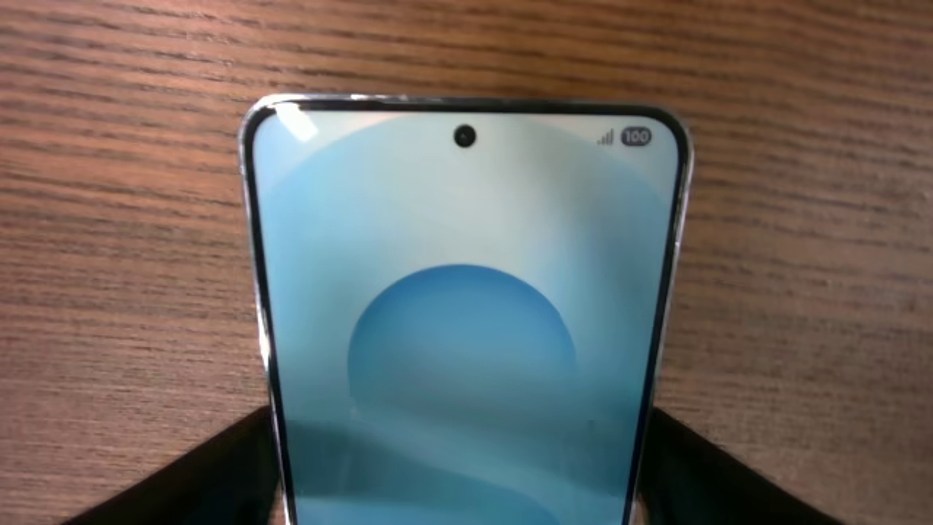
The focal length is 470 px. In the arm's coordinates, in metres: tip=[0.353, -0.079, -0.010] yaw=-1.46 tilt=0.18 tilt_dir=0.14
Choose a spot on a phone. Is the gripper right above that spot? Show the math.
Phone: pixel (468, 219)
Going straight down, the gripper lands at: (462, 431)
Error right in the image ~ 0.000 m
Error up in the image ~ 0.044 m
Image right, in the arm's axes = (cos(yaw), sin(yaw)) = (cos(-1.46), sin(-1.46)) = (0.111, -0.994)
Image up, in the arm's axes = (-sin(yaw), cos(yaw)) = (0.994, 0.111)
Move = error right * image right + error up * image up = 0.000 * (0.111, -0.994) + 0.044 * (0.994, 0.111) = (0.044, 0.005) m
New position = tip + move = (0.353, -0.079) + (0.044, 0.005) = (0.397, -0.074) m
Length of the move = sqrt(0.044**2 + 0.005**2) = 0.044 m
Lined up (within 0.02 m)? 0.044 >= 0.02, so no
